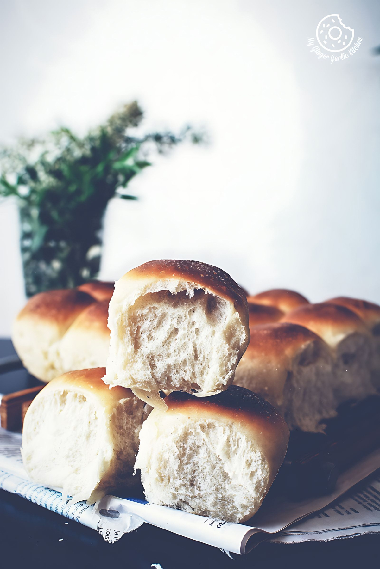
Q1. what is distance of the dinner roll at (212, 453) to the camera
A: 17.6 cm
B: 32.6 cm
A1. B

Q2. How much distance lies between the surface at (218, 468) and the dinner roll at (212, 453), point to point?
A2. 0.7 cm.

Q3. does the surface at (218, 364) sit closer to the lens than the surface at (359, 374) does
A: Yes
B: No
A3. A

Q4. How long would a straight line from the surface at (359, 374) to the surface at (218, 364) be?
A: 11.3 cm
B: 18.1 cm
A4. B

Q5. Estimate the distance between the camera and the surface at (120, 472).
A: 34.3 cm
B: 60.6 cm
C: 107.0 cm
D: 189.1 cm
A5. A

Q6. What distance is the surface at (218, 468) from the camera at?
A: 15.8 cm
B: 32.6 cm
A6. B

